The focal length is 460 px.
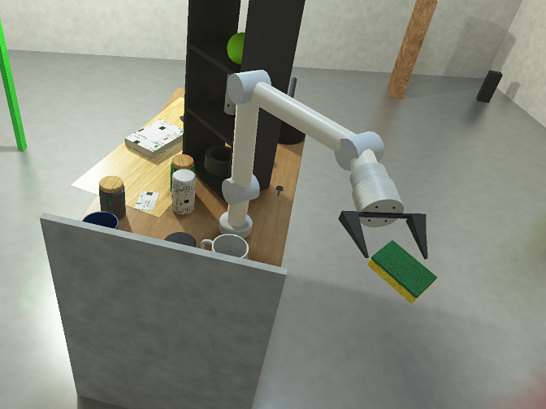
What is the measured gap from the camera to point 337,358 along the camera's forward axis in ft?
6.099

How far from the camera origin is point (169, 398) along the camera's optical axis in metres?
1.466

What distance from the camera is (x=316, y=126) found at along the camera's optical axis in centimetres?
100.0

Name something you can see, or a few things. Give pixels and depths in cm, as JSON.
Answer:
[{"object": "card", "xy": [146, 200], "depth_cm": 134.8}, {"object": "sponge", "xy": [401, 271], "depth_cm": 79.3}, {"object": "book", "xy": [155, 139], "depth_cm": 156.3}, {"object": "jar", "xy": [112, 195], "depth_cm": 120.0}]

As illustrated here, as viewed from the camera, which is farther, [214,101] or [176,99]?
[176,99]

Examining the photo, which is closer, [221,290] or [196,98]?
[221,290]

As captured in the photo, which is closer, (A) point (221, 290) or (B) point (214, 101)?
(A) point (221, 290)

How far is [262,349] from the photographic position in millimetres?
1225

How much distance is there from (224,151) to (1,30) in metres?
1.491

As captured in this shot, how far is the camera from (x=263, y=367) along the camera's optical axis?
1770 millimetres

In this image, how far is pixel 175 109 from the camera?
1.804 m

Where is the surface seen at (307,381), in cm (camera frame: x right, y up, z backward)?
(12.9, -66.7, -175.8)

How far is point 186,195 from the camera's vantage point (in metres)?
1.281

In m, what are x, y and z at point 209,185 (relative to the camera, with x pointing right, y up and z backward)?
(-0.202, 0.061, -1.447)

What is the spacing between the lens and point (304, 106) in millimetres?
1019

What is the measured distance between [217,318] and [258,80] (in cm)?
59.8

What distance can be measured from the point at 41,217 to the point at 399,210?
0.799 meters

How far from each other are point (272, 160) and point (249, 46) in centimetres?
40.5
